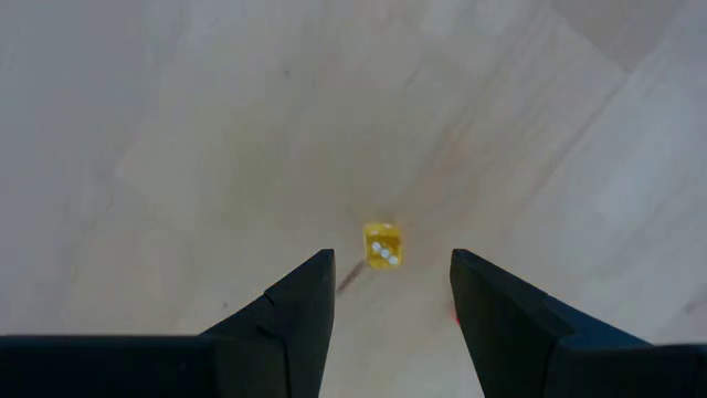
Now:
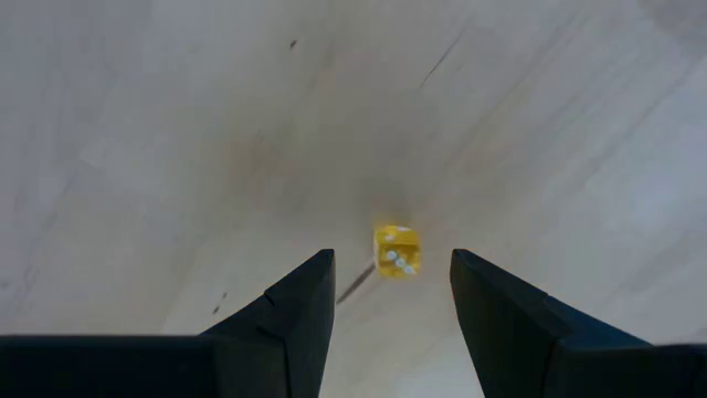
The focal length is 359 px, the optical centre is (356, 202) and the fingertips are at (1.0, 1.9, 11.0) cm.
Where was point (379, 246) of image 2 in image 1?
[366, 239]
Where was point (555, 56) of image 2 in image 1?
[506, 74]
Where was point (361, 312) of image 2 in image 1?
[357, 304]
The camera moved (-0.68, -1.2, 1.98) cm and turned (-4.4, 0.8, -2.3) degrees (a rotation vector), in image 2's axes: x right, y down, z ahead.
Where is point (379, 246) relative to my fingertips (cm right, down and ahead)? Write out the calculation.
In image 1: (366, 239)
Lens distortion: small
Without the rotation = (366, 239) rotated by (4.4, -0.8, 2.3) degrees = (360, 212)
Disparity in y = 212 − 246 = -34 px
Pixels from centre = 212 − 202 = 10 px
Depth = (focal length × move down − pixels from centre × move ahead) / disparity = (359 × (-1.2) − 10 × 1.98) / (-34) = (-430.8 − 19.8) / (-34) = -450.6 / (-34) = 13.3 cm
Right of the camera = (x − centre x) × depth / focal length = (379 − 356) × 13.3 / 359 = 0.9 cm
Down from the camera = (y − centre y) × depth / focal length = (246 − 202) × 13.3 / 359 = 1.6 cm
Offset = (right, down, depth) − fingertips = (0.9, 1.6, 13.3) − (1.0, 1.9, 11.0) = (-0.1, -0.3, 2.3) cm
If I closed now, would that point be between the fingertips? no
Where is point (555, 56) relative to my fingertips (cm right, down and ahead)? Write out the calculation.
In image 1: (506, 74)
Lens distortion: small
Without the rotation = (506, 74) rotated by (4.4, -0.8, 2.3) degrees = (510, 49)
Disparity in x = 510 − 555 = -45 px
Pixels from centre = 510 − 356 = 154 px
Depth = (focal length × move right − pixels from centre × move ahead) / disparity = (359 × (-0.68) − 154 × 1.98) / (-45) = (-244.12 − 304.92) / (-45) = -549.04 / (-45) = 12.2 cm
Right of the camera = (x − centre x) × depth / focal length = (555 − 356) × 12.2 / 359 = 6.8 cm
Down from the camera = (y − centre y) × depth / focal length = (56 − 202) × 12.2 / 359 = -5.0 cm
Offset = (right, down, depth) − fingertips = (6.8, -5.0, 12.2) − (1.0, 1.9, 11.0) = (5.8, -6.9, 1.2) cm
If I closed now, would that point be between the fingertips? no
